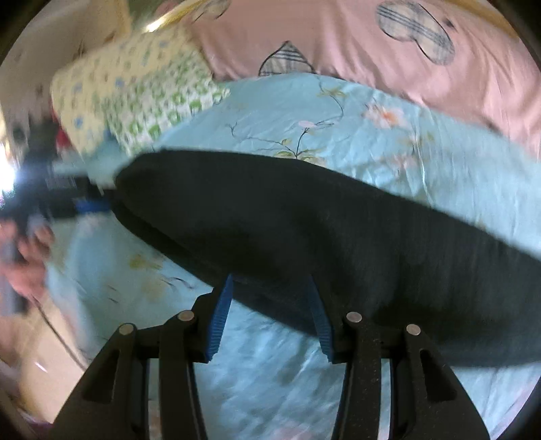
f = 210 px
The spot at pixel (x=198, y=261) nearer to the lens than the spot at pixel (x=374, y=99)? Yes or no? Yes
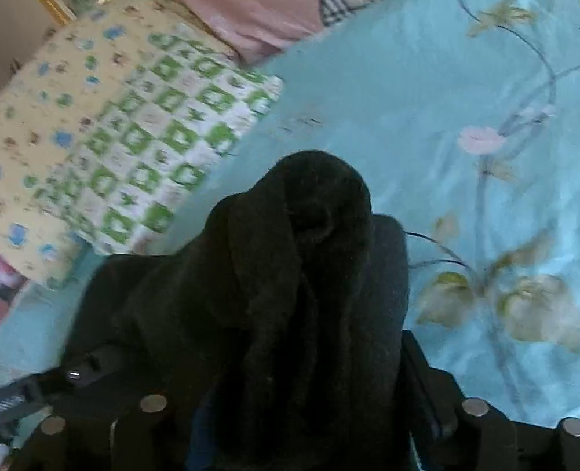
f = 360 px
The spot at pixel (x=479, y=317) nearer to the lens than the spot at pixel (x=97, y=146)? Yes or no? Yes
